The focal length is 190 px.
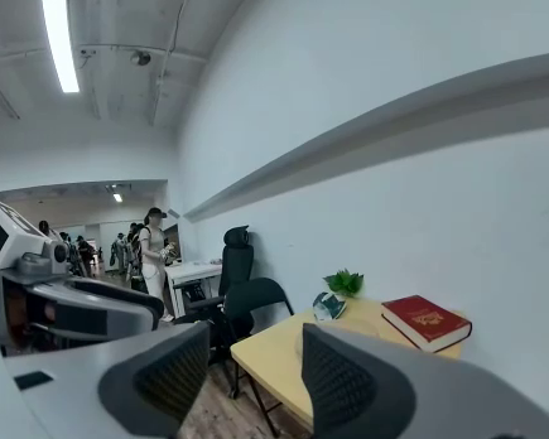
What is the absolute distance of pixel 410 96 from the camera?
1.704 feet

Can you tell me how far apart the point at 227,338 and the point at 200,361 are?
1.168 m

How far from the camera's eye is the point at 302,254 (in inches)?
45.51

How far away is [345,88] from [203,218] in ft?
7.464

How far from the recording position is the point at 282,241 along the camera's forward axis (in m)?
1.290

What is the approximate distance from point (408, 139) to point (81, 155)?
12.385ft

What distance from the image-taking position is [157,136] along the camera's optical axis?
9.396 feet

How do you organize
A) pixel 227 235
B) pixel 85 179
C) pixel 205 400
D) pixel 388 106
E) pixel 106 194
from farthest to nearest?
1. pixel 106 194
2. pixel 85 179
3. pixel 227 235
4. pixel 205 400
5. pixel 388 106

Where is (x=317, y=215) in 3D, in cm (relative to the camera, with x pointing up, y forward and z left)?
(2.5, 105.4, -23.8)

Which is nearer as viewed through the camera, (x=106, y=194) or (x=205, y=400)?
(x=205, y=400)

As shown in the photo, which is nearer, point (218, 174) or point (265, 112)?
point (265, 112)

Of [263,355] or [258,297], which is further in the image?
[258,297]

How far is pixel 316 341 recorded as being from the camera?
0.278ft

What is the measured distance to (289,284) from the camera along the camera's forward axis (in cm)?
125.0

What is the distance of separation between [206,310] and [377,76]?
5.100 feet

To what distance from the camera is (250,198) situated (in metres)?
1.568

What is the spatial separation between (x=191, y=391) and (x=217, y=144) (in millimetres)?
1834

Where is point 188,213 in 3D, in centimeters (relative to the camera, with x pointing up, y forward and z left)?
(9.6, 269.9, 129.1)

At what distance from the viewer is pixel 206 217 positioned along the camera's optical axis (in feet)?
7.974

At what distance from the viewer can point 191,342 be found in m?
0.072

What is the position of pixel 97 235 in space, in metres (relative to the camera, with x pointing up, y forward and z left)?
(-0.329, 3.508, 4.282)

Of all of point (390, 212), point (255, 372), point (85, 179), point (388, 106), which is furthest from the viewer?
point (85, 179)

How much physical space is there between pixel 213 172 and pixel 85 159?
2.358 m
